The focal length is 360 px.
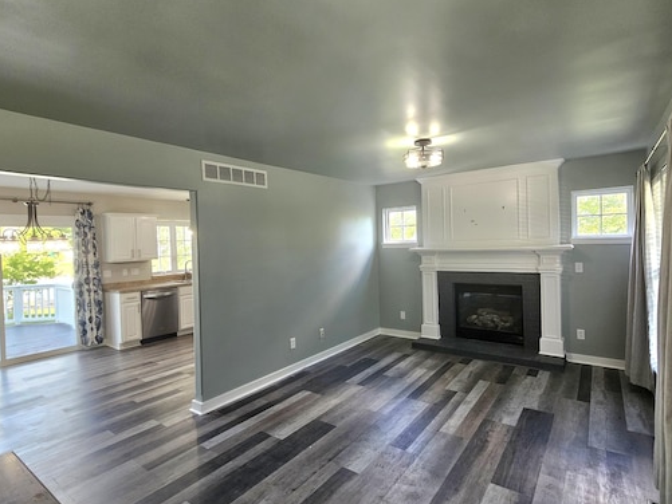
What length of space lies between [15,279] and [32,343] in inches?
40.9

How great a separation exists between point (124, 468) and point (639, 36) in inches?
158

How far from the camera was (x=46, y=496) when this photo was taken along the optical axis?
112 centimetres

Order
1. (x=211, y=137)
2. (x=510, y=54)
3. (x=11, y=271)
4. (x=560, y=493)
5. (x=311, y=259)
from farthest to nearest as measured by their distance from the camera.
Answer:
(x=11, y=271) > (x=311, y=259) > (x=211, y=137) > (x=560, y=493) > (x=510, y=54)

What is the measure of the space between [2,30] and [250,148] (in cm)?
198

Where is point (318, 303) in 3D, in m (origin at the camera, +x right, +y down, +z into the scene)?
(-0.22, 0.69, 4.79)

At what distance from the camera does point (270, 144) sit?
3.28 meters

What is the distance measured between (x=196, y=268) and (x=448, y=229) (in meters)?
3.45

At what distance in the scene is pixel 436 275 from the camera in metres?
5.29

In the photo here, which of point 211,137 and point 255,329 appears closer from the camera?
point 211,137

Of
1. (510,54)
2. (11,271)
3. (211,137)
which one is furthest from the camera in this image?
(11,271)

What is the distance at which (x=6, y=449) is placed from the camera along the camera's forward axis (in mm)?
2923

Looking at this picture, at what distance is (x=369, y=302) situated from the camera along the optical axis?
5791mm

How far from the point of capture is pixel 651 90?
223cm

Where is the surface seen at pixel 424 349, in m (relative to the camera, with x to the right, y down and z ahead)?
(1.27, 1.38, 5.06)

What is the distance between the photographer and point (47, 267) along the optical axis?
6.01 m

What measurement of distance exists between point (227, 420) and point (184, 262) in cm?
470

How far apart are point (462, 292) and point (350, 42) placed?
170 inches

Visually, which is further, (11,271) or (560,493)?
(11,271)

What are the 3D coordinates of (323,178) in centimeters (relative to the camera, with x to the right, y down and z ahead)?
(-16, -101, 491)

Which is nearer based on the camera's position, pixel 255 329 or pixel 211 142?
pixel 211 142

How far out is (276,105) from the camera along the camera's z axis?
2364mm

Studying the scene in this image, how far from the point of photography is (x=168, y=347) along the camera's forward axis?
19.2 ft
